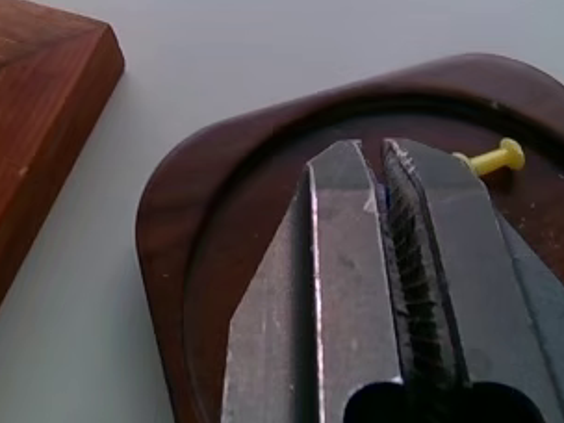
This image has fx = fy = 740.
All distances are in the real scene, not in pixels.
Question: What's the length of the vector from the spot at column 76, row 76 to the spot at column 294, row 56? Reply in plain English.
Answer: Going straight from the spot at column 76, row 76 to the spot at column 294, row 56 covers 5 centimetres.

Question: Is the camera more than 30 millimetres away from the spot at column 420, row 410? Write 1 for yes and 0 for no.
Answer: 1

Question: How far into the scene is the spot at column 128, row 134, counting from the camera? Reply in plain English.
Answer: The distance from the camera to the spot at column 128, row 134 is 16 centimetres.

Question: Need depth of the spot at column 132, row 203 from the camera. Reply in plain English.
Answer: The estimated depth of the spot at column 132, row 203 from the camera is 16 centimetres.

